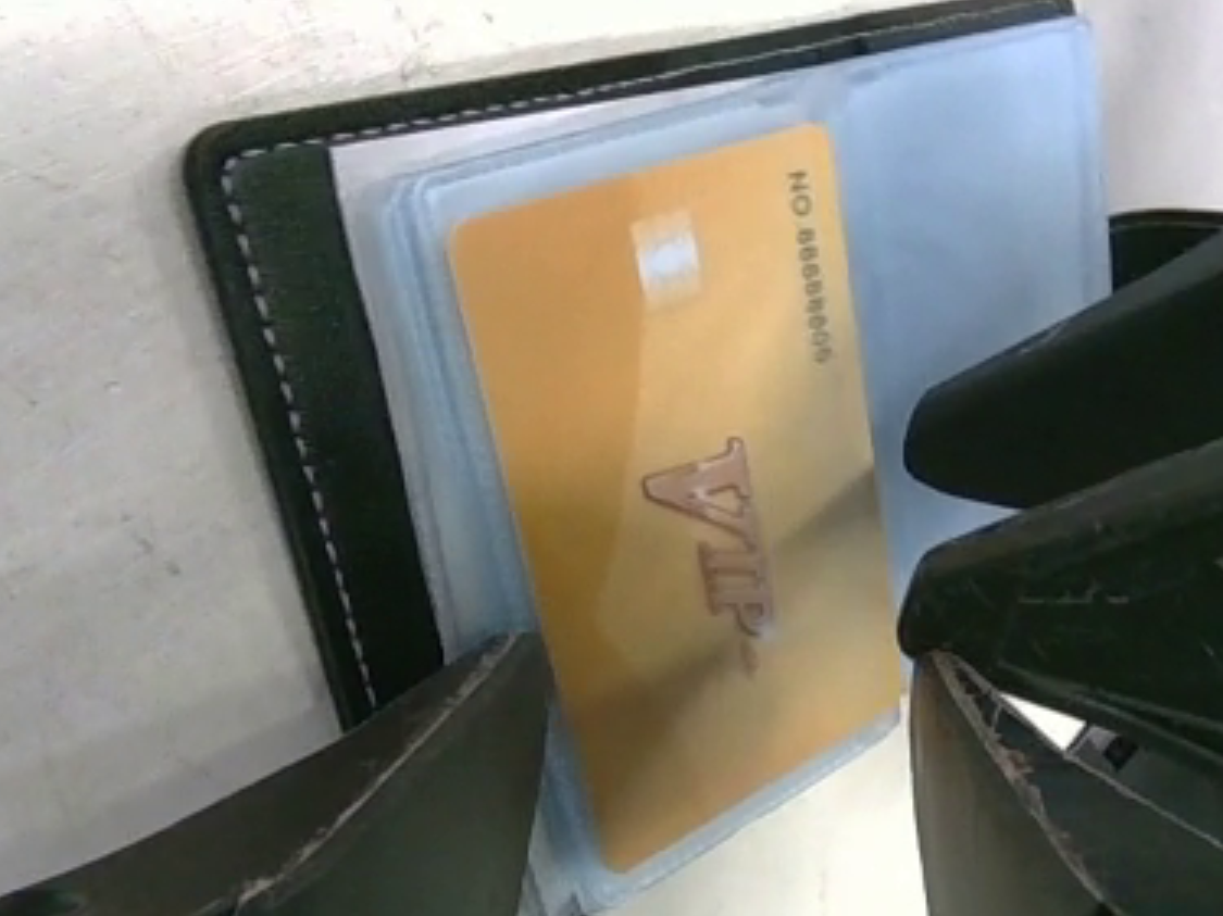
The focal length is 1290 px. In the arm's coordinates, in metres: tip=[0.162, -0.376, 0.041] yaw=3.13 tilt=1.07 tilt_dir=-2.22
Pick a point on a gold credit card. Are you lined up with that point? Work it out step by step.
Gold credit card: pixel (657, 314)
Where the gripper would land if it went straight down: (643, 657)
Offset right in the picture ≈ 0.000 m
Offset up in the picture ≈ 0.042 m
Picture right, in the arm's axes = (cos(yaw), sin(yaw)) = (cos(3.13), sin(3.13)) = (-1.000, 0.012)
Picture up, in the arm's axes = (-sin(yaw), cos(yaw)) = (-0.012, -1.000)
Move = offset right × picture right + offset up × picture up = 0.000 × (-1.000, 0.012) + 0.042 × (-0.012, -1.000) = (-0.001, -0.042) m
New position = tip + move = (0.162, -0.376) + (-0.001, -0.042) = (0.161, -0.418) m
Length of the move = √((-0.001)² + (-0.042)²) = 0.042 m
Lined up (within 0.02 m)? 0.042 ≥ 0.02, so no
